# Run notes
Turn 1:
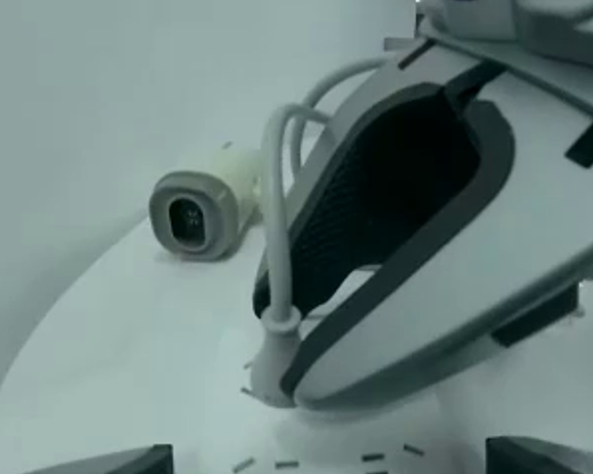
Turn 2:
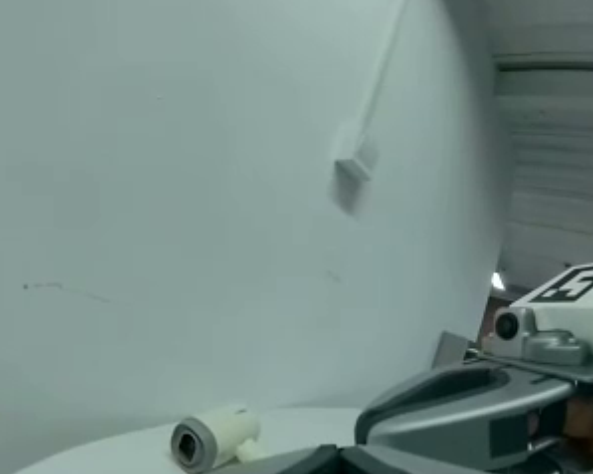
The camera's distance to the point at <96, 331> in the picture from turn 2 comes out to 348 mm.
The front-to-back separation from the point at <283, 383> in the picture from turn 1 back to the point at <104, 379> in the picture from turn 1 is 61 mm.
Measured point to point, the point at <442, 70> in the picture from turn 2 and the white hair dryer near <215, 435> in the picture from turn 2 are 1224 mm apart.
